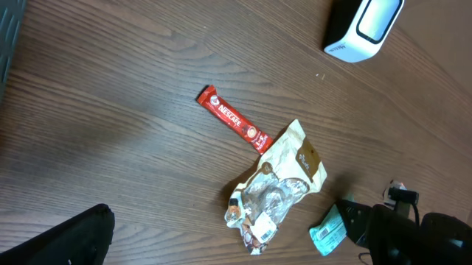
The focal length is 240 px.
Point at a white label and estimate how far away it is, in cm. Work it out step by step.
Pixel: (264, 227)
Endpoints: (255, 236), (271, 220)
Span in pixels = sqrt((271 - 255)^2 + (236 - 220)^2) = 23 px
Actual span: about 3.9 cm
Depth = focal length * actual span / span in pixels = 240 * 3.9 / 23 = 40.7 cm
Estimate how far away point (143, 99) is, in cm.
33.2
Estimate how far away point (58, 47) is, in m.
0.283
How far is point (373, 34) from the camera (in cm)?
41.6
